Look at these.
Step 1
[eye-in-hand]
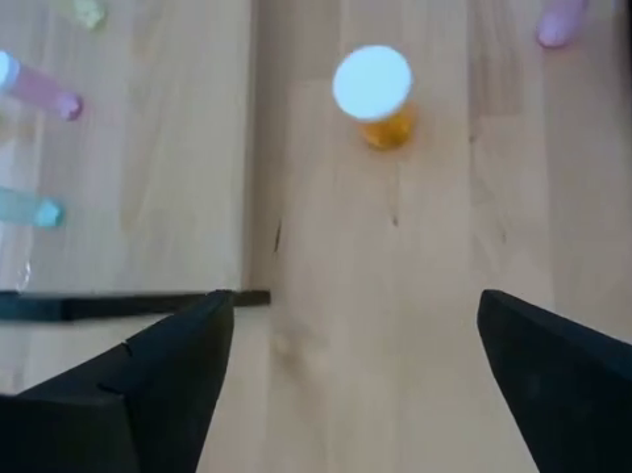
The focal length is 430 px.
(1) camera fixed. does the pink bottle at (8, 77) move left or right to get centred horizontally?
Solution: right
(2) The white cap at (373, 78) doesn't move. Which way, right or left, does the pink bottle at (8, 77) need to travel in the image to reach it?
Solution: right
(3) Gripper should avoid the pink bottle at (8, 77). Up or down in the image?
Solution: down
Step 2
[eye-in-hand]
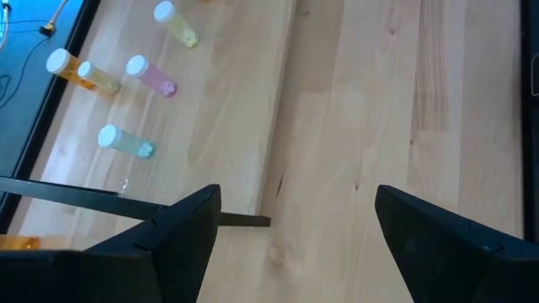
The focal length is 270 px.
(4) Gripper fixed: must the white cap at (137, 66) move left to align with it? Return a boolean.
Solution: false
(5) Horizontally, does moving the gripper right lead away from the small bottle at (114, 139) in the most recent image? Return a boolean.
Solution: true
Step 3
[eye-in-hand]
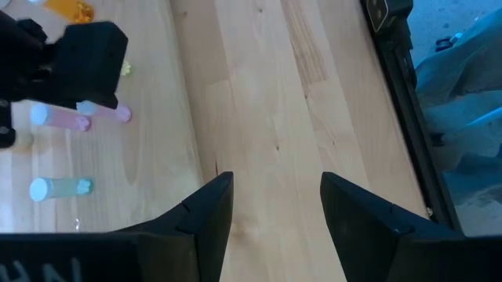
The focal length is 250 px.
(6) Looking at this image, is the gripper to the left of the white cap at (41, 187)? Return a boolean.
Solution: false
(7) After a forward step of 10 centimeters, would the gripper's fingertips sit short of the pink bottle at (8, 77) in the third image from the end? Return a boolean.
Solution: true
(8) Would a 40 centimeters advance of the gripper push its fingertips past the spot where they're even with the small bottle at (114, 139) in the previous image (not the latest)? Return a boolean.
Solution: true
